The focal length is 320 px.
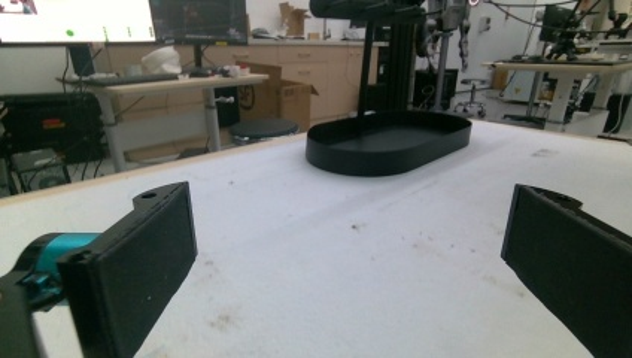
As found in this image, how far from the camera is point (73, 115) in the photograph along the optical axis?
87.10 inches

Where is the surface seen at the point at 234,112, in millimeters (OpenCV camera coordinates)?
(-604, -492, 2441)

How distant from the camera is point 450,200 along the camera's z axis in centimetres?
30.3

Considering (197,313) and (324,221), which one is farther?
(324,221)

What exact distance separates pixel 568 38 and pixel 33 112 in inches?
133.19

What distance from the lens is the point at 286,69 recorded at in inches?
109.43

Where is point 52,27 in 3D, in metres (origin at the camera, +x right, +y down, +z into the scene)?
(-1.077, -0.617, 1.318)

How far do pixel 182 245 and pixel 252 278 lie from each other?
119 millimetres

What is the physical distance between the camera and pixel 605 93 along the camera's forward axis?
7.129 feet

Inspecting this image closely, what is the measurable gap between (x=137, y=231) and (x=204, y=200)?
244 mm

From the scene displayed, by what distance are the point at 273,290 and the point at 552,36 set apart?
2427mm

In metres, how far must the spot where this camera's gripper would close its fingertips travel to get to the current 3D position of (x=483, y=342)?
0.11

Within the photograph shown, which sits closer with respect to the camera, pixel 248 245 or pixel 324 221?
pixel 248 245

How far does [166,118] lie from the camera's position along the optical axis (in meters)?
1.87

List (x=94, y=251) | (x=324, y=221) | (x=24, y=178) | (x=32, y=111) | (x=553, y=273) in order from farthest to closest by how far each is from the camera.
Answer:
(x=32, y=111) > (x=24, y=178) > (x=324, y=221) > (x=553, y=273) > (x=94, y=251)

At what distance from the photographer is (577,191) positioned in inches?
12.82

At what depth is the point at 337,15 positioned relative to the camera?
1.307 feet

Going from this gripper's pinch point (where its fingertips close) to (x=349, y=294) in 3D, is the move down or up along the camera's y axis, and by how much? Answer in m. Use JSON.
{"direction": "down", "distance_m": 0.060}

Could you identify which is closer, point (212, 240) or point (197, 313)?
point (197, 313)

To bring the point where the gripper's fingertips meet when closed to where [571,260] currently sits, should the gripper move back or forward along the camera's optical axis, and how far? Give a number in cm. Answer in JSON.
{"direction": "back", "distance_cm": 4.1}

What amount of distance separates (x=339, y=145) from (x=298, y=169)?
0.11m

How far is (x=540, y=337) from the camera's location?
157 millimetres

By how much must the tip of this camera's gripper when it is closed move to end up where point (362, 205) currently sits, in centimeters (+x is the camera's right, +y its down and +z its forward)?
(3.3, 1.8, 18.2)

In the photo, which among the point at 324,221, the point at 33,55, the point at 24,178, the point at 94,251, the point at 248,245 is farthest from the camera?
the point at 33,55

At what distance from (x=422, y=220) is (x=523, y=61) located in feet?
6.79

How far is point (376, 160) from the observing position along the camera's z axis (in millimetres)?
352

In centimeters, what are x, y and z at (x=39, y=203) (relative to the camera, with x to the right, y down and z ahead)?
(-25.1, 2.4, 29.2)
